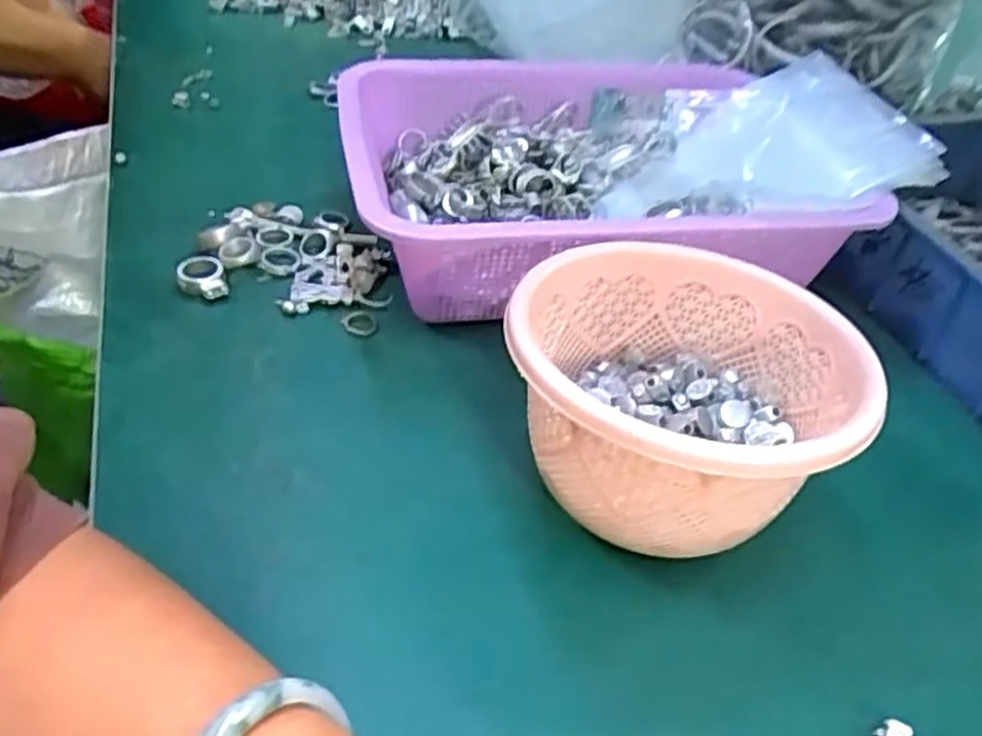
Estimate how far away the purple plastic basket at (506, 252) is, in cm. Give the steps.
Edge pixels: (351, 197), (895, 197)
Physical span ≈ 34.6 cm
Apparent span = 895 - 351 = 544 px
Focal length ≈ 800 px
Depth = focal length * physical span / apparent span = 800 * 34.6 / 544 = 50.9 cm
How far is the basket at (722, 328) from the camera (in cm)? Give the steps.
Edge pixels: (526, 400), (887, 400)
Physical span ≈ 15.8 cm
Apparent span = 887 - 526 = 361 px
Depth = focal length * physical span / apparent span = 800 * 15.8 / 361 = 35.0 cm
